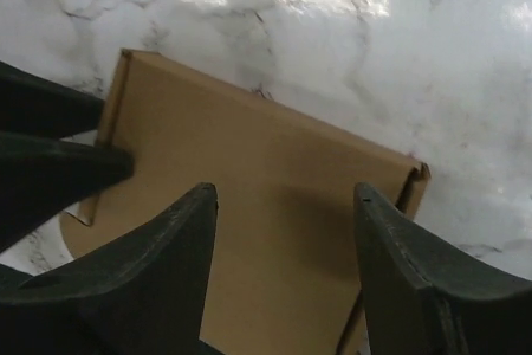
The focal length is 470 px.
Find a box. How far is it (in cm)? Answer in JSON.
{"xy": [265, 189], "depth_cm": 18.0}
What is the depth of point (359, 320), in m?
0.17
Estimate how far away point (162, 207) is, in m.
0.20
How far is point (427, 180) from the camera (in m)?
0.17
